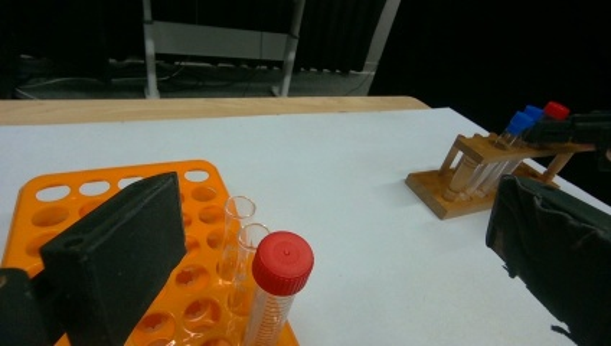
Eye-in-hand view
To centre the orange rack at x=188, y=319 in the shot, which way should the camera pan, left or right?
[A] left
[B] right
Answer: A
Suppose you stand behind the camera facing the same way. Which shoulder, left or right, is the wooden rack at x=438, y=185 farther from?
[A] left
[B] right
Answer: A
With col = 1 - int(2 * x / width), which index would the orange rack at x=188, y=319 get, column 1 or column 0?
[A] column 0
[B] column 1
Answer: B
